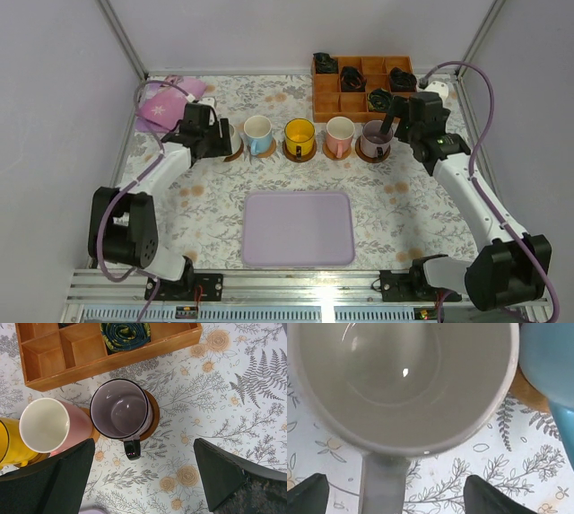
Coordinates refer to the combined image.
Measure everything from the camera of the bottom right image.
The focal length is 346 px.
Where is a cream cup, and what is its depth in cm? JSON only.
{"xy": [403, 336], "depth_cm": 17.8}
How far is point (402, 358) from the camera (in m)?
0.183
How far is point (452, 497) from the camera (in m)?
0.230
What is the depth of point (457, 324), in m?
0.149
